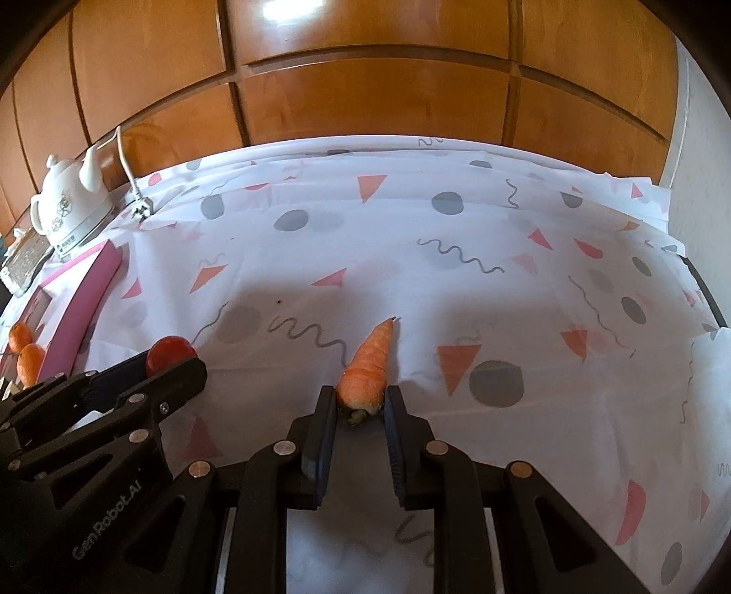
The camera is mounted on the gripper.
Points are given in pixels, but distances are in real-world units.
Please compute the straight-line distance between the point at [545, 378] and the point at [187, 190]. Round it. Tell me briefly. Answer: Estimated: 46 centimeters.
Relative to the point at [172, 323], how far back does the point at [358, 143] sit? Round it. Tell me briefly. Answer: Depth difference is 15 centimeters.
Where along the depth axis is the point at [482, 481], counting from the camera? Round it. Tell me briefly. Answer: Somewhere near 6 centimeters.
Find the distance between the point at [187, 190] and the camera. Round it. Tell me briefly. Answer: 32 centimeters from the camera.
